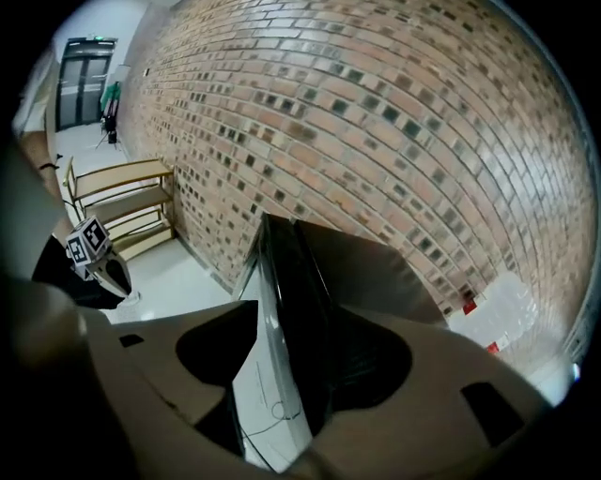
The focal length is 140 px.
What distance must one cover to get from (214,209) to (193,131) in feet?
1.516

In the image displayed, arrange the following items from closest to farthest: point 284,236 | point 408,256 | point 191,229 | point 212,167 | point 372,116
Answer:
1. point 284,236
2. point 372,116
3. point 408,256
4. point 212,167
5. point 191,229

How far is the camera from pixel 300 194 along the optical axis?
1.632 feet

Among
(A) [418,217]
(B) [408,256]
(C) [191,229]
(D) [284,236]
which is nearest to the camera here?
(D) [284,236]

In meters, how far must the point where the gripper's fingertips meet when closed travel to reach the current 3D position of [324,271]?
0.042

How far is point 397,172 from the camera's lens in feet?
1.138

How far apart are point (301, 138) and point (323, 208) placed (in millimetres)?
249

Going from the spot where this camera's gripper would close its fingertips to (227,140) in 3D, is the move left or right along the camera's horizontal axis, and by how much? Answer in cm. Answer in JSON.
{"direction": "left", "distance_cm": 30.2}

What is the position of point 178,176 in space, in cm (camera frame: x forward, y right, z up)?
(76.2, -81.7, 38.8)

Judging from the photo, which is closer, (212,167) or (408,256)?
(408,256)

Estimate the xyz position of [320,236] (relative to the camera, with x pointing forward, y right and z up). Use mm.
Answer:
(162, 26, -4)

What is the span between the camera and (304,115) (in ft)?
1.245

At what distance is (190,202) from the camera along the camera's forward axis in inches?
31.81

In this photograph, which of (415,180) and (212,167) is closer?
(415,180)

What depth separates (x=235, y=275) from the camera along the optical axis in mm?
903

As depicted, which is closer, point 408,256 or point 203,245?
point 408,256

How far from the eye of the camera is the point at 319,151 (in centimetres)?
41.3

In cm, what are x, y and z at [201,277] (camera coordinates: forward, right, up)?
(100.0, -79.0, -35.8)

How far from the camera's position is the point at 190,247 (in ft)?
3.358

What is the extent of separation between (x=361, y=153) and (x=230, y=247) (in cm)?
79.8

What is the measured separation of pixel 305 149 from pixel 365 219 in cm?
30.5

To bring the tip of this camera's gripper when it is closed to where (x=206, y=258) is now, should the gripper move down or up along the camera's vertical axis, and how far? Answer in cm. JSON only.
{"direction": "down", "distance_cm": 14.4}

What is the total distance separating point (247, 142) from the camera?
0.491 meters

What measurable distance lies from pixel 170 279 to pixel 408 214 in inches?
57.47

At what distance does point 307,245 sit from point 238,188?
1.891 ft

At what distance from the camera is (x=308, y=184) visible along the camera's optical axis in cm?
47.1

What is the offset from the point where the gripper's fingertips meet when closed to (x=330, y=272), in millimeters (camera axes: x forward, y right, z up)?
(25, 37, 16)
